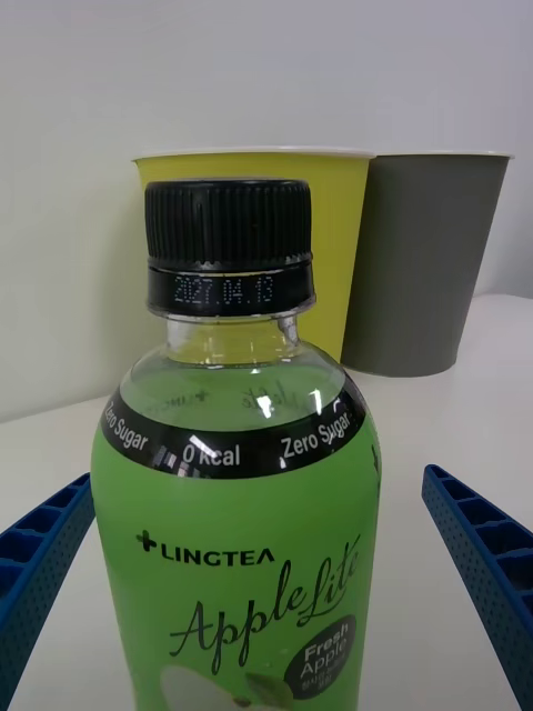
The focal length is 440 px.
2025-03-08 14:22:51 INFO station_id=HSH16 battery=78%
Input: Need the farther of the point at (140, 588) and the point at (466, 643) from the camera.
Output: The point at (466, 643).
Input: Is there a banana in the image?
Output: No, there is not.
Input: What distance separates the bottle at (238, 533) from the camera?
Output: 0.070 m.
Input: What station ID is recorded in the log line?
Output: HSH16
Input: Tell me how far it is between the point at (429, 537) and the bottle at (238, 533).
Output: 0.244 m.
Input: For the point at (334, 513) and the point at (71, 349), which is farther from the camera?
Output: The point at (71, 349).
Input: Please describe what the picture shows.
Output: A green drink bottle stands on a white surface between two blue gripper fingers, with a yellow container and a dark grey container behind it.
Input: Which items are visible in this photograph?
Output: A bottle with a black cap, a yellow container, a dark grey container and two blue gripper fingers are visible.
